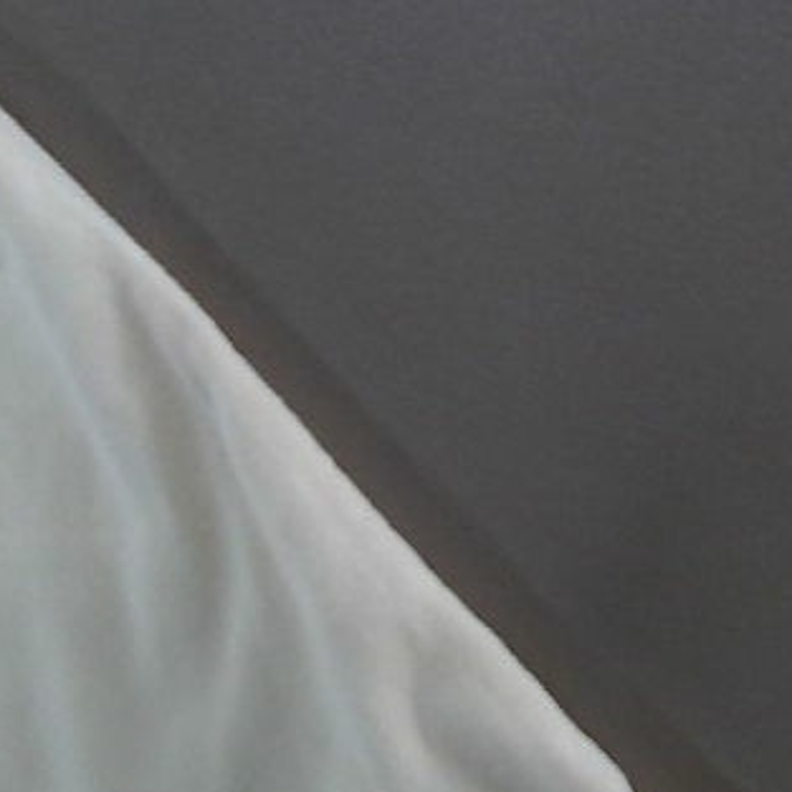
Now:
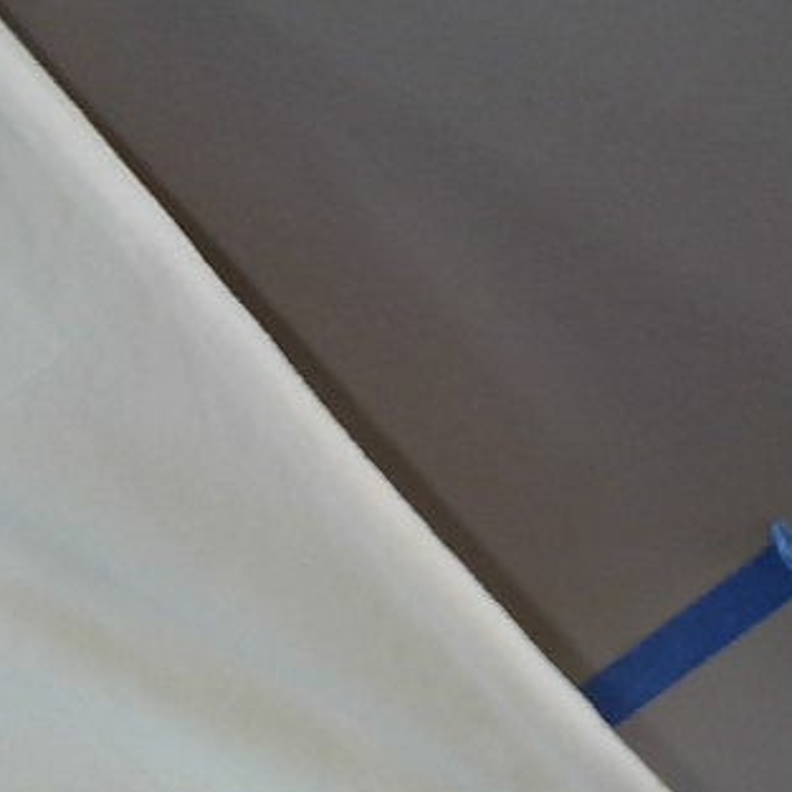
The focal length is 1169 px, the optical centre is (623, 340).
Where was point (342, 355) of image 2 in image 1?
[680, 747]
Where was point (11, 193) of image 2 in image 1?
[203, 502]
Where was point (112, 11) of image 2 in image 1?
[354, 254]
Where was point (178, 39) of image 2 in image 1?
[446, 292]
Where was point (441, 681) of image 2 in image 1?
out of view
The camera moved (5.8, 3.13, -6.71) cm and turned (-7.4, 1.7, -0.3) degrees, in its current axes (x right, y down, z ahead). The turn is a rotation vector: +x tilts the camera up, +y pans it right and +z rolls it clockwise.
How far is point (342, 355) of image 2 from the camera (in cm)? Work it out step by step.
In image 1: (680, 747)
Lens distortion: small
With the camera's turn undone = (680, 747) rotated by (7.4, -1.7, 0.3) degrees = (642, 584)
Shift in x = 642 - 342 = 300 px
Pixels from centre = 642 - 623 = 19 px
Depth = (focal length * move right - pixels from centre * move ahead) / shift = (1169 * 5.8 - 19 * (-6.71)) / 300 = (6780.2 - (-127.49)) / 300 = 6907.69 / 300 = 23.0 cm
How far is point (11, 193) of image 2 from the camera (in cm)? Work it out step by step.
In image 1: (203, 502)
Lens distortion: small
With the camera's turn undone = (203, 502) rotated by (7.4, -1.7, 0.3) degrees = (167, 349)
Shift in x = 167 - 11 = 156 px
Pixels from centre = 167 - 623 = -456 px
Depth = (focal length * move right - pixels from centre * move ahead) / shift = (1169 * 5.8 - (-456) * (-6.71)) / 156 = (6780.2 - 3059.76) / 156 = 3720.44 / 156 = 23.8 cm
